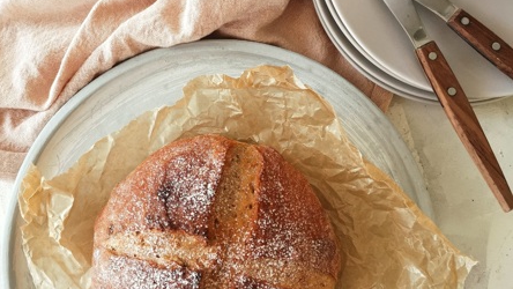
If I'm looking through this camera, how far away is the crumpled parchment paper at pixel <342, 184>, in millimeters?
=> around 829 mm
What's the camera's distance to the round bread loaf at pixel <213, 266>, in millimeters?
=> around 759 mm
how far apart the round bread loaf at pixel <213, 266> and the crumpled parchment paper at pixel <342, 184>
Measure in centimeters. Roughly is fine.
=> around 13 cm
